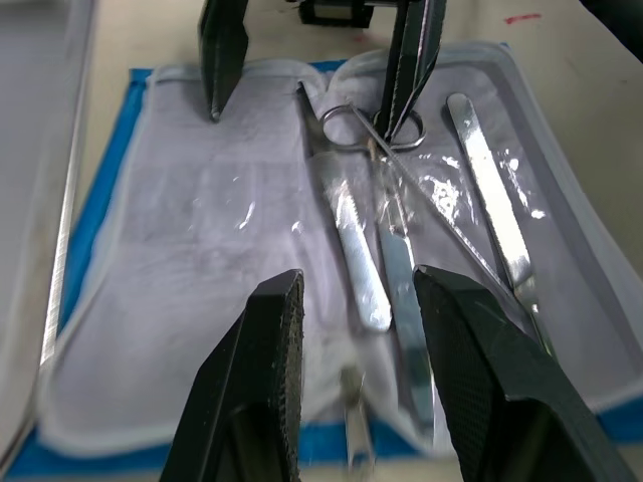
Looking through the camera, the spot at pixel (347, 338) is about 11 centimetres away.
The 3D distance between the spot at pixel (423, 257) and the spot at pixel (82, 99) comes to 18 centimetres.
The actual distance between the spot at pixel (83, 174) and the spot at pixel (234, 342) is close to 13 centimetres.
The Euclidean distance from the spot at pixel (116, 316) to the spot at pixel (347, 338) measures 7 centimetres.
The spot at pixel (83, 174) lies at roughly 16 centimetres from the camera.
